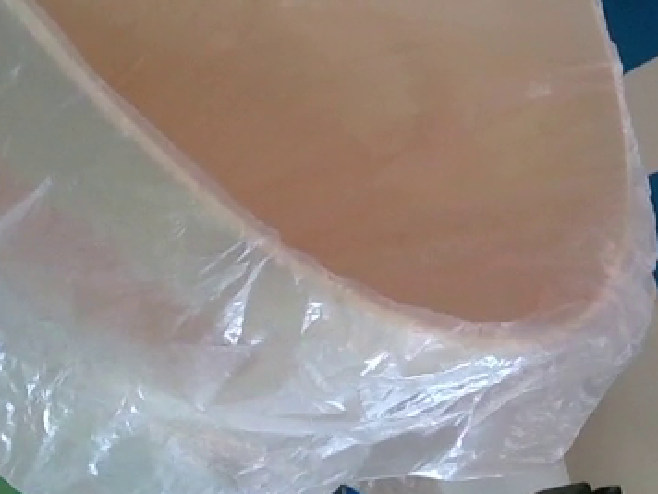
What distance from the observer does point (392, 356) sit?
129mm

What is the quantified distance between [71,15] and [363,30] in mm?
146

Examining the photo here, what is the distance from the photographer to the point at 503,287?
9.29 inches

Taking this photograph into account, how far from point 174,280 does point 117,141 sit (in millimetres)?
24

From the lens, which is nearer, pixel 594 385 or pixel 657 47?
pixel 594 385

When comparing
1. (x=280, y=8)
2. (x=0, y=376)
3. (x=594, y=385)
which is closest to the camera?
(x=0, y=376)

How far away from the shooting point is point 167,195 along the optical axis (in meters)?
0.105

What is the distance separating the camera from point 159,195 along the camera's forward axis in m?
0.105

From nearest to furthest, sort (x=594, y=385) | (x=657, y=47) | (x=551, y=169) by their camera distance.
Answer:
1. (x=594, y=385)
2. (x=551, y=169)
3. (x=657, y=47)

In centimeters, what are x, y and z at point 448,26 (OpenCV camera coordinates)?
(5.1, -9.3, 31.6)

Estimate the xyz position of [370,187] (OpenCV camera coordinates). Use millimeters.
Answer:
(19, -26, 330)

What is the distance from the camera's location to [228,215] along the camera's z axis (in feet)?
0.356

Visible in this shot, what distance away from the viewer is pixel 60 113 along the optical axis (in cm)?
10.0

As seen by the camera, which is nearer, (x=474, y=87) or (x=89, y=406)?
(x=89, y=406)

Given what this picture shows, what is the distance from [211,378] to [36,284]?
0.111ft

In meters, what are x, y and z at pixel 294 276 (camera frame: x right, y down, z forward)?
(-0.005, 0.005, 0.114)

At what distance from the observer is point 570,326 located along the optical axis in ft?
0.566

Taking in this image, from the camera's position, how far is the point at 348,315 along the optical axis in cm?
11.9

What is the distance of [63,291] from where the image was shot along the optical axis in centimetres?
12.1

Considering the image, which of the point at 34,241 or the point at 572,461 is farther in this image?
the point at 572,461

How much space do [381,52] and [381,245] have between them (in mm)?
90

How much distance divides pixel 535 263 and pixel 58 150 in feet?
0.540
